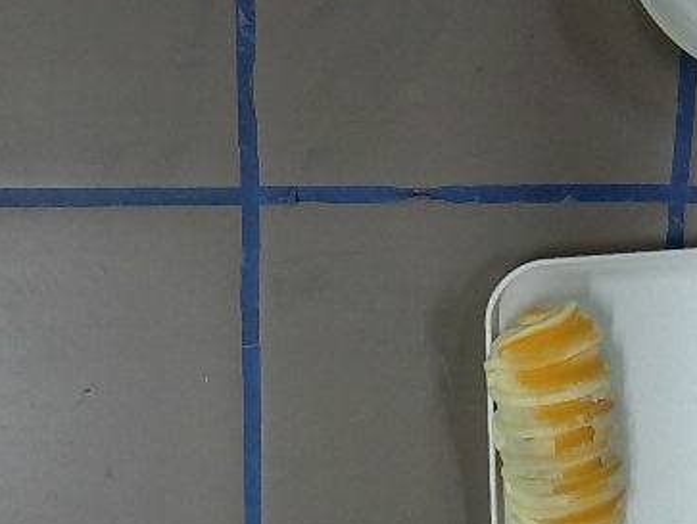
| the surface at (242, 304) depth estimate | 48.9 centimeters |
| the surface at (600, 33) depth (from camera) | 48.5 centimeters |
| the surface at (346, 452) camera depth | 50.7 centimeters |
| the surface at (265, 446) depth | 50.2 centimeters |
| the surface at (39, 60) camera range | 46.0 centimeters |
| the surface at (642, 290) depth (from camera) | 50.6 centimeters |
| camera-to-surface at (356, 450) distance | 50.8 centimeters |
